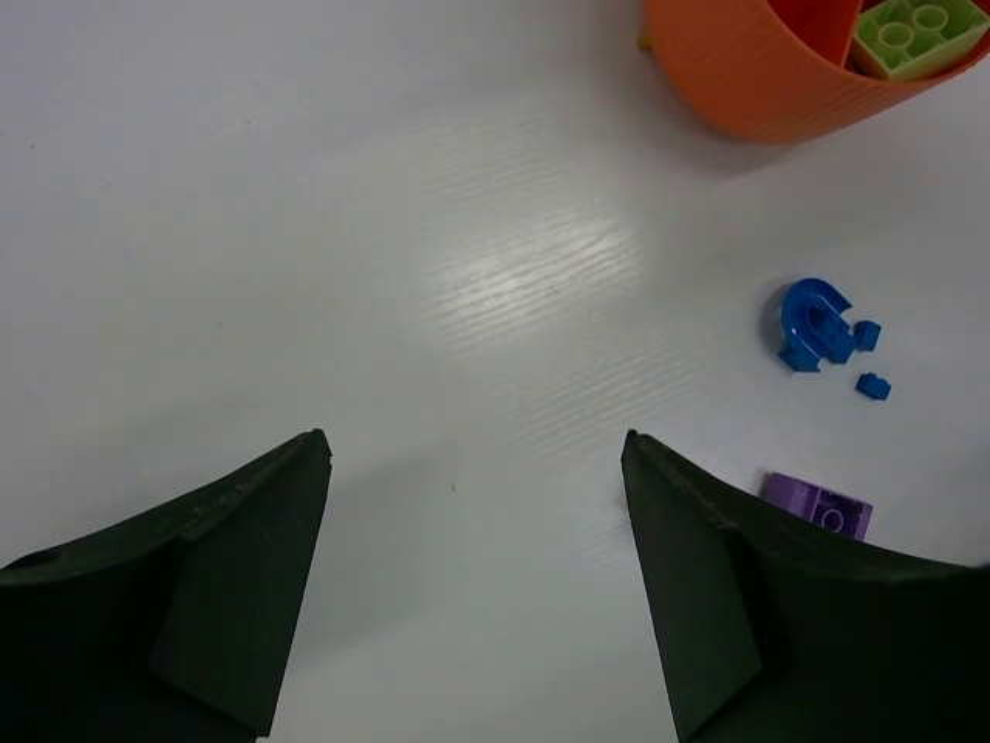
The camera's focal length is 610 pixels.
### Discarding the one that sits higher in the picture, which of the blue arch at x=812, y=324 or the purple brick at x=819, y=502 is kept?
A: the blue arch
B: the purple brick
B

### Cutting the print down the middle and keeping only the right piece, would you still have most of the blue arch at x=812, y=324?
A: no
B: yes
B

